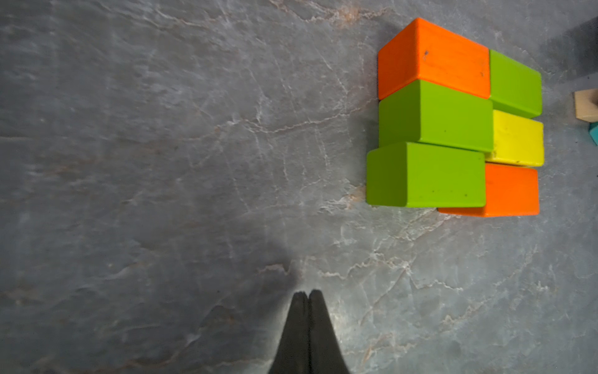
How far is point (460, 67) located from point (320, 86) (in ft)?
0.253

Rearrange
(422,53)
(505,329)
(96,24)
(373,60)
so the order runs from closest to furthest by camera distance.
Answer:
(96,24)
(422,53)
(373,60)
(505,329)

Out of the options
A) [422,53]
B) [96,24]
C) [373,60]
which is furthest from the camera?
[373,60]

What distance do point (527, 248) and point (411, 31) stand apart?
0.687ft

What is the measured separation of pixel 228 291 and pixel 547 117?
322 mm

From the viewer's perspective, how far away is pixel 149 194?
86 mm

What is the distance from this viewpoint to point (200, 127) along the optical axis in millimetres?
94

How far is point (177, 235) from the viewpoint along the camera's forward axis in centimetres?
8.9

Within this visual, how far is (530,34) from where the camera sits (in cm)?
20.4

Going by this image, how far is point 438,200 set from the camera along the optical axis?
105 mm

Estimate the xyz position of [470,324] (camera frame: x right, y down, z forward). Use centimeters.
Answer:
(12.5, 9.7, 15.5)

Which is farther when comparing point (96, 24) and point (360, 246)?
point (360, 246)

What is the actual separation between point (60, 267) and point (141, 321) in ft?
0.110

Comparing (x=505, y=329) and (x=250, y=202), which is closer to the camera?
(x=250, y=202)

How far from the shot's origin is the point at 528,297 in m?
0.185

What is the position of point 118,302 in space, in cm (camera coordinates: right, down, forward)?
(-7.1, 4.3, 8.1)

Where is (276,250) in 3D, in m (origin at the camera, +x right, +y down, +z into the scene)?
(-0.012, 0.030, 0.104)

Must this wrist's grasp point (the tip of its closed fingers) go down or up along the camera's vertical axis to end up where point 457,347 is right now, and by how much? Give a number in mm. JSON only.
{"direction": "down", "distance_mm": 58}

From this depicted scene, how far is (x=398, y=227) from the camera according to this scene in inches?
5.25

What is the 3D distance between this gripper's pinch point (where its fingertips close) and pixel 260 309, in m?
0.021

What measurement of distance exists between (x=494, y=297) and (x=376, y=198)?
0.146 metres

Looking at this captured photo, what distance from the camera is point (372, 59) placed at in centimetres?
13.0

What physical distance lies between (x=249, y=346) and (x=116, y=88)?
0.119m

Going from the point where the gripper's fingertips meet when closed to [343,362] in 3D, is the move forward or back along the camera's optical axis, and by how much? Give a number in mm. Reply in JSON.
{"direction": "back", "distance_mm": 34}

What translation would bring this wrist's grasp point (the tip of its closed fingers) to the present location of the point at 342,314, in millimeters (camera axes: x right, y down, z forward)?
(22, 17, 21)

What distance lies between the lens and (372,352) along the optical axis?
123 mm
